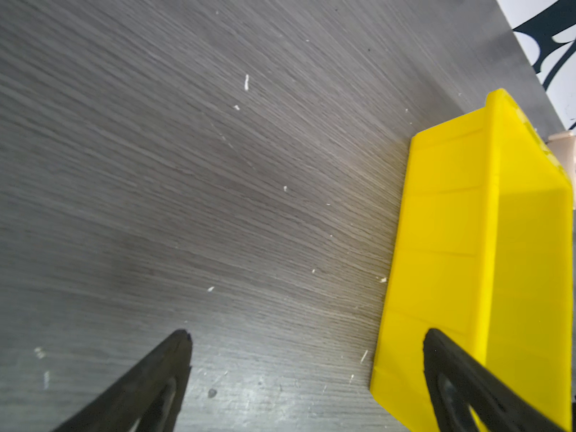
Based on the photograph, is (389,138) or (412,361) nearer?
(412,361)

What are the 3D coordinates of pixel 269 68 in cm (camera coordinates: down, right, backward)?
(-9.4, -1.2, -16.2)

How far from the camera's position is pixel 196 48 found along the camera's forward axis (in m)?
0.141

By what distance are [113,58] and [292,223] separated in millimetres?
126

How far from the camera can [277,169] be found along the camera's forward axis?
0.162m

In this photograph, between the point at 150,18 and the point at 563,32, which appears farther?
the point at 563,32

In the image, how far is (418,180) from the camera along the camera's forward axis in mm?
207

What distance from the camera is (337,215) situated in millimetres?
184

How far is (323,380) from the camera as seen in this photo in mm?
172

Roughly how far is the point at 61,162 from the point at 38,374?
84 millimetres

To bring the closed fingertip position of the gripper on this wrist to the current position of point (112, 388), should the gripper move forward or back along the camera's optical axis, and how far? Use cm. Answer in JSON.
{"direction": "back", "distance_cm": 2.7}

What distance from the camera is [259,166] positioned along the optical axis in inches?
6.16

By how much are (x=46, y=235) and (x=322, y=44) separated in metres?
0.201

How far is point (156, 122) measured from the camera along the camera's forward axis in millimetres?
131

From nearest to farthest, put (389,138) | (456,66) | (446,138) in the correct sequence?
(446,138) < (389,138) < (456,66)

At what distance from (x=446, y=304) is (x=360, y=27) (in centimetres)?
21.9

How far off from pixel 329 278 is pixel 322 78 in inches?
5.60

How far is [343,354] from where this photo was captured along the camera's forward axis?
0.596 feet

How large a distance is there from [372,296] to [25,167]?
21.8 cm

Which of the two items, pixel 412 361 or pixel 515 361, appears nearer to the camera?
pixel 412 361

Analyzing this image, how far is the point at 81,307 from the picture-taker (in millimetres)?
113

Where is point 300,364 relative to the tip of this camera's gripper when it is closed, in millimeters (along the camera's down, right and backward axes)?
(44, 5, -69)

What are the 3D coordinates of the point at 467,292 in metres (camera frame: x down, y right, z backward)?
(0.044, 0.110, -0.143)

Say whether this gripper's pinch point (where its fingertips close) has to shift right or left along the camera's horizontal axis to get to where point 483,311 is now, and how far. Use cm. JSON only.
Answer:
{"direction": "right", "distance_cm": 10.8}

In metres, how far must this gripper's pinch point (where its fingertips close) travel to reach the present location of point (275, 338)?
0.067

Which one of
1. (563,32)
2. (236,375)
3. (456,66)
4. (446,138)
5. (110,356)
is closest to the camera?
(110,356)

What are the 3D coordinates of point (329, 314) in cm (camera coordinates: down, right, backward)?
(6.7, 3.1, -17.7)
